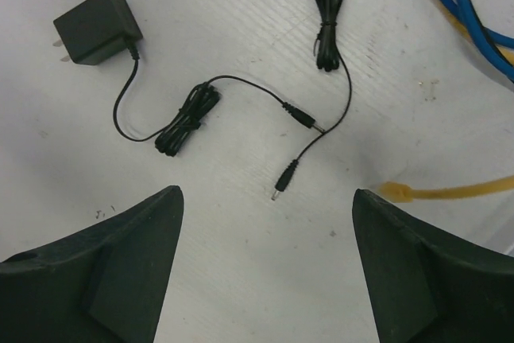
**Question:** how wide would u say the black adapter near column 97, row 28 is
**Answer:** The black adapter near column 97, row 28 is roughly 0.053 m across.

